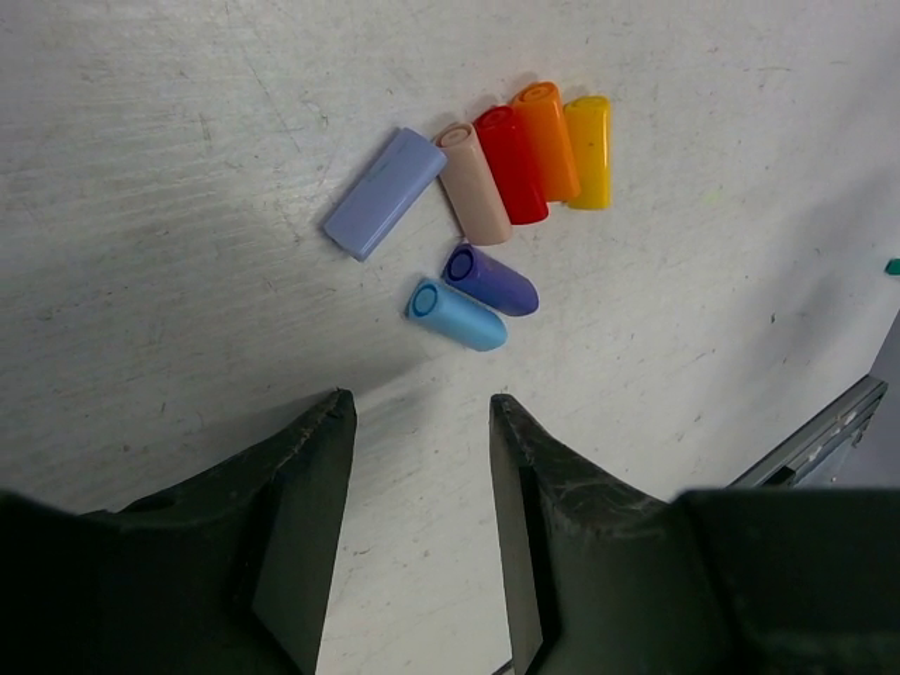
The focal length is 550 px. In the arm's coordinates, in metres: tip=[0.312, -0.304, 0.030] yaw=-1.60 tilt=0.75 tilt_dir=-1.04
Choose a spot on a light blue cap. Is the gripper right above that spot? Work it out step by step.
Light blue cap: pixel (457, 314)
Spot straight below the gripper: (390, 381)
Gap right in the picture ≈ 0.016 m
Gap up in the picture ≈ 0.020 m
Picture right, in the arm's axes = (cos(yaw), sin(yaw)) = (cos(-1.60), sin(-1.60)) = (-0.029, -1.000)
Picture up, in the arm's axes = (-sin(yaw), cos(yaw)) = (1.000, -0.029)
Move = gap right × picture right + gap up × picture up = 0.016 × (-0.029, -1.000) + 0.020 × (1.000, -0.029) = (0.020, -0.017) m
New position = tip + move = (0.312, -0.304) + (0.020, -0.017) = (0.332, -0.321) m
Length of the move = √(0.020² + (-0.017)²) = 0.026 m
Lined up (within 0.02 m)? 0.026 ≥ 0.02, so no
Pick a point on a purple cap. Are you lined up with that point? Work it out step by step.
Purple cap: pixel (490, 277)
Spot straight below the gripper: (390, 381)
Gap right in the picture ≈ 0.026 m
Gap up in the picture ≈ 0.029 m
Picture right, in the arm's axes = (cos(yaw), sin(yaw)) = (cos(-1.60), sin(-1.60)) = (-0.029, -1.000)
Picture up, in the arm's axes = (-sin(yaw), cos(yaw)) = (1.000, -0.029)
Move = gap right × picture right + gap up × picture up = 0.026 × (-0.029, -1.000) + 0.029 × (1.000, -0.029) = (0.028, -0.027) m
New position = tip + move = (0.312, -0.304) + (0.028, -0.027) = (0.340, -0.331) m
Length of the move = √(0.028² + (-0.027)²) = 0.039 m
Lined up (within 0.02 m)? 0.039 ≥ 0.02, so no
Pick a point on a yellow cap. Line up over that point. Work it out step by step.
Yellow cap: pixel (591, 149)
Spot straight below the gripper: (390, 381)
Gap right in the picture ≈ 0.061 m
Gap up in the picture ≈ 0.059 m
Picture right, in the arm's axes = (cos(yaw), sin(yaw)) = (cos(-1.60), sin(-1.60)) = (-0.029, -1.000)
Picture up, in the arm's axes = (-sin(yaw), cos(yaw)) = (1.000, -0.029)
Move = gap right × picture right + gap up × picture up = 0.061 × (-0.029, -1.000) + 0.059 × (1.000, -0.029) = (0.057, -0.063) m
New position = tip + move = (0.312, -0.304) + (0.057, -0.063) = (0.369, -0.367) m
Length of the move = √(0.057² + (-0.063)²) = 0.085 m
Lined up before moving (within 0.02 m)? 0.085 ≥ 0.02, so no
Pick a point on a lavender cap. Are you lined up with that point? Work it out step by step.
Lavender cap: pixel (383, 194)
Spot straight below the gripper: (390, 381)
Gap right in the picture ≈ -0.005 m
Gap up in the picture ≈ 0.056 m
Picture right, in the arm's axes = (cos(yaw), sin(yaw)) = (cos(-1.60), sin(-1.60)) = (-0.029, -1.000)
Picture up, in the arm's axes = (-sin(yaw), cos(yaw)) = (1.000, -0.029)
Move = gap right × picture right + gap up × picture up = -0.005 × (-0.029, -1.000) + 0.056 × (1.000, -0.029) = (0.056, 0.003) m
New position = tip + move = (0.312, -0.304) + (0.056, 0.003) = (0.368, -0.301) m
Length of the move = √(0.056² + 0.003²) = 0.056 m
Lined up (within 0.02 m)? 0.056 ≥ 0.02, so no
